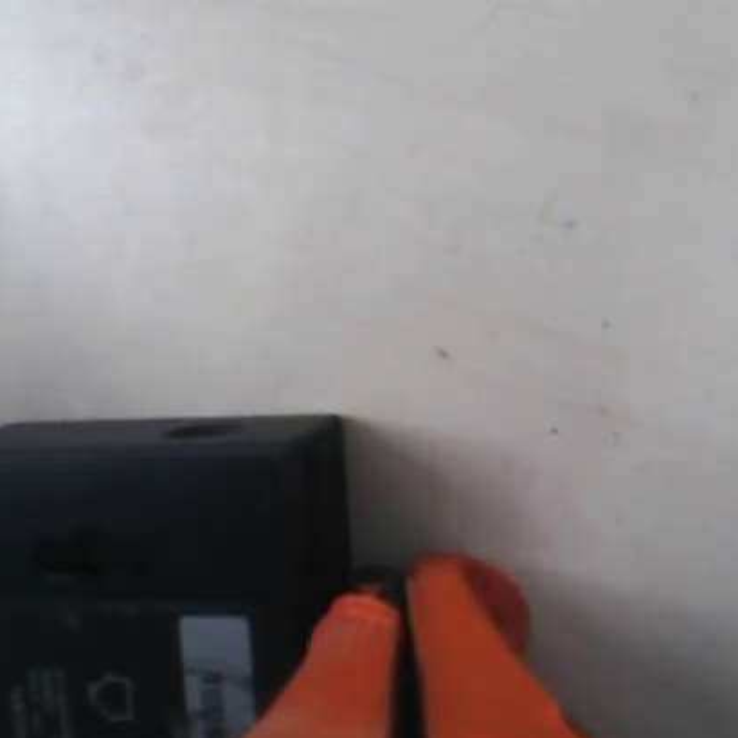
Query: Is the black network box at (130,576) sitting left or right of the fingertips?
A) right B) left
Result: B
